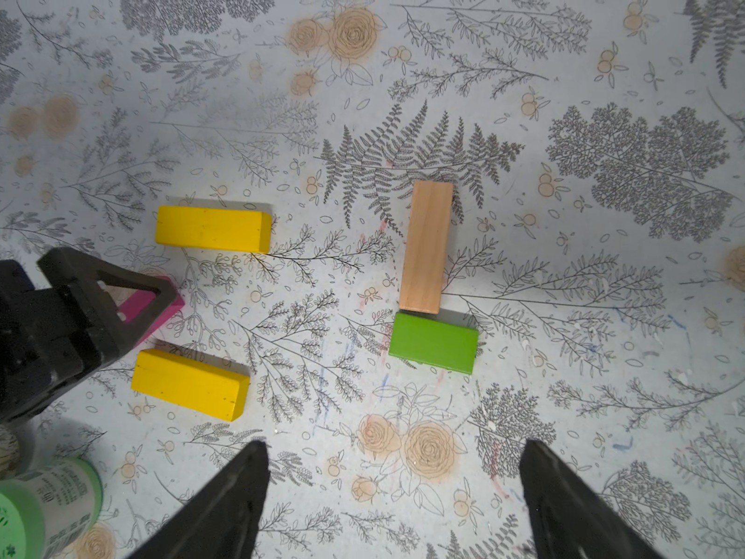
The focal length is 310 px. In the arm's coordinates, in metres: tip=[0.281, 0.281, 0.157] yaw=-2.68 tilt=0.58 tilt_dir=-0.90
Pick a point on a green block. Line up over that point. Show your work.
Green block: pixel (437, 344)
Spot straight below the gripper: (422, 372)
Gap right in the picture ≈ 0.012 m
Gap up in the picture ≈ 0.021 m
Picture right, in the arm's axes = (cos(yaw), sin(yaw)) = (cos(-2.68), sin(-2.68)) = (-0.895, -0.445)
Picture up, in the arm's axes = (-sin(yaw), cos(yaw)) = (0.445, -0.895)
Move = gap right × picture right + gap up × picture up = 0.012 × (-0.895, -0.445) + 0.021 × (0.445, -0.895) = (-0.001, -0.024) m
New position = tip + move = (0.281, 0.281) + (-0.001, -0.024) = (0.280, 0.257) m
Distance to move = √((-0.001)² + (-0.024)²) = 0.024 m
Lined up before the move (within 0.02 m)? 0.024 ≥ 0.02, so no
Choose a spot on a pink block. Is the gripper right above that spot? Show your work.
Pink block: pixel (139, 296)
Spot straight below the gripper: (422, 372)
Gap right in the picture ≈ -0.202 m
Gap up in the picture ≈ 0.052 m
Picture right, in the arm's axes = (cos(yaw), sin(yaw)) = (cos(-2.68), sin(-2.68)) = (-0.895, -0.445)
Picture up, in the arm's axes = (-sin(yaw), cos(yaw)) = (0.445, -0.895)
Move = gap right × picture right + gap up × picture up = -0.202 × (-0.895, -0.445) + 0.052 × (0.445, -0.895) = (0.204, 0.043) m
New position = tip + move = (0.281, 0.281) + (0.204, 0.043) = (0.485, 0.324) m
Distance to move = √(0.204² + 0.043²) = 0.208 m
Lined up (within 0.02 m)? 0.208 ≥ 0.02, so no
